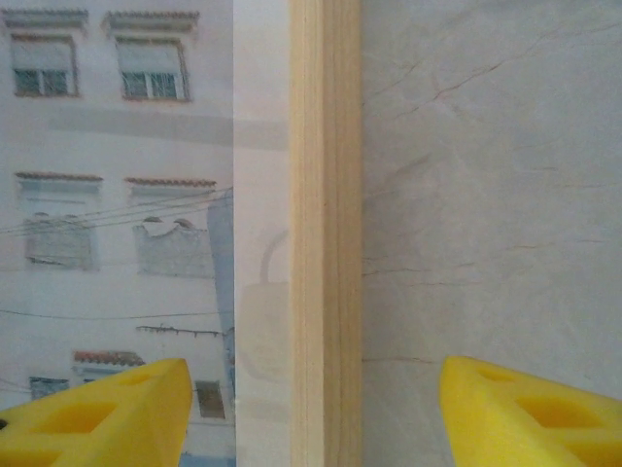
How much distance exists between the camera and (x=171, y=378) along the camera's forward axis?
0.083 m

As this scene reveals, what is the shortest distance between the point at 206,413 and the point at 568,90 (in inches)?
6.71

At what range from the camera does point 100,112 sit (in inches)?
5.91

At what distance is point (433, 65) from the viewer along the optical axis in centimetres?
13.0

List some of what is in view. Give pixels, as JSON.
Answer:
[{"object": "rail", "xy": [326, 233]}]

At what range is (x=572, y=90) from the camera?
124 mm

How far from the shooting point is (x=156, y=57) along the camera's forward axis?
146mm

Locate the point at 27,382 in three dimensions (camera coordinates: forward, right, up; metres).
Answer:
(0.157, -0.116, -0.061)

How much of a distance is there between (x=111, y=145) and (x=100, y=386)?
10.5 centimetres

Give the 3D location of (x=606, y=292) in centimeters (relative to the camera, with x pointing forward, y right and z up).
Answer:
(12.3, 9.8, -1.9)

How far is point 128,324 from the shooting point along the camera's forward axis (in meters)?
0.150

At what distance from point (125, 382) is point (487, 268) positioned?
4.42 inches

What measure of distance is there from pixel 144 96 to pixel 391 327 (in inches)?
4.99

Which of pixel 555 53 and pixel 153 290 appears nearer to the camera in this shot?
pixel 555 53

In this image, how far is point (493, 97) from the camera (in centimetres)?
12.7

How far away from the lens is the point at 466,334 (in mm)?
130

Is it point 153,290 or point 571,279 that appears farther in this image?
point 153,290
